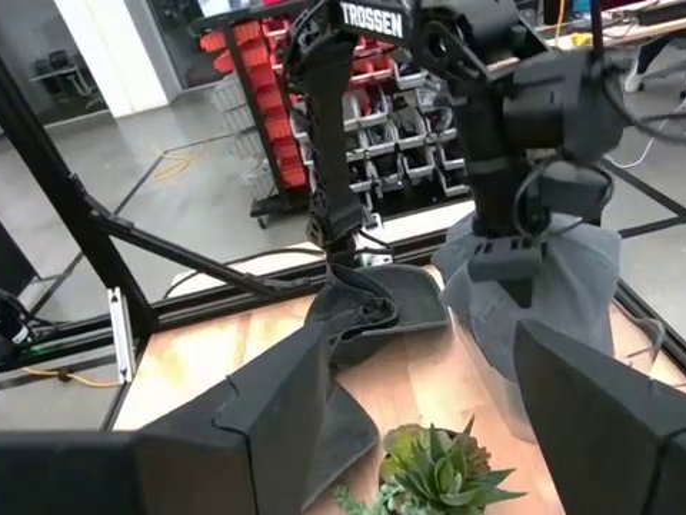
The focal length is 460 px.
Q: distance between pixel (3, 22) and pixel (639, 188), in meters? Just the number.
6.16
Taking depth into account, what's the distance between pixel (349, 481) and pixel (490, 123), in meters? Just the number.
0.39
how far away is pixel (249, 219) from the camera in this shot
Report lengths in meters. Just the number.
3.13
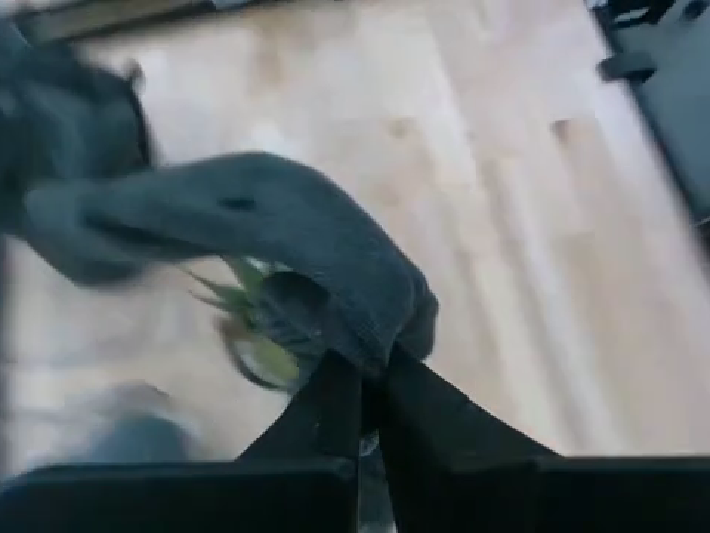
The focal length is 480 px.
Q: distance between pixel (636, 292) and pixel (182, 25), in meters? Just the number.
0.61
Taking depth into account, what's the distance between pixel (431, 274) and pixel (577, 327), in meters? Just the number.
0.15
how far away is pixel (630, 348) from the camera in this shot
Report lengths in meters. Just the number.
0.47
